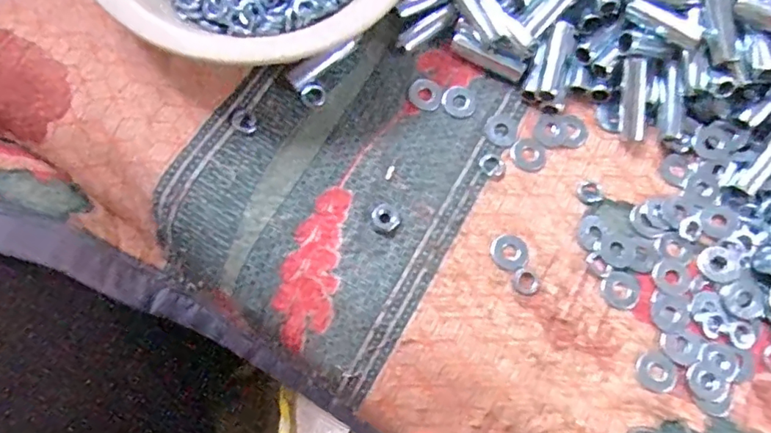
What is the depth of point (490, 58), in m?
0.279
